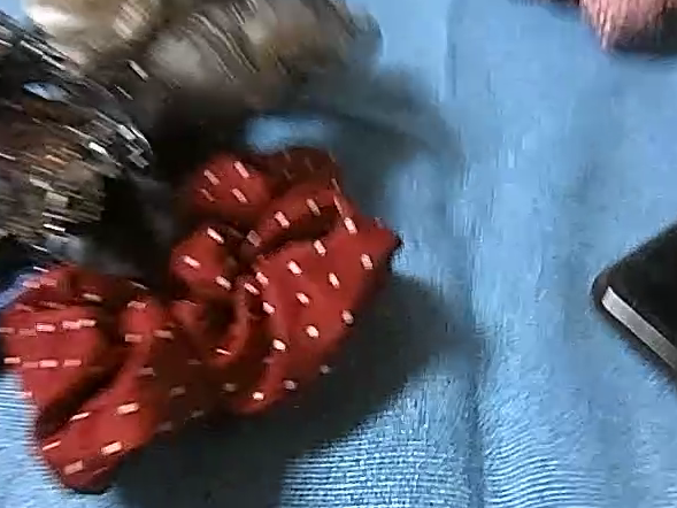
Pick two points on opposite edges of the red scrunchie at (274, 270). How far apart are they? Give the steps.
Real span: about 8.1 cm
Edge pixels: (35, 422), (355, 209)
Apparent span = sqrt((355 - 35)^2 + (422 - 209)^2) = 384 px
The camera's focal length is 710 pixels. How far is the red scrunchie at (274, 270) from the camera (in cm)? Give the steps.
Depth = focal length * real span / apparent span = 710 * 8.1 / 384 = 15.0 cm
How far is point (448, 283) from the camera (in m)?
0.17
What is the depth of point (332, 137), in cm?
21.2
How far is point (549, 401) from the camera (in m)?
0.15
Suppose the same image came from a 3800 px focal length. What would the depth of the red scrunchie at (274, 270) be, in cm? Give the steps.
Depth = focal length * real span / apparent span = 3800 * 8.1 / 384 = 80.2 cm
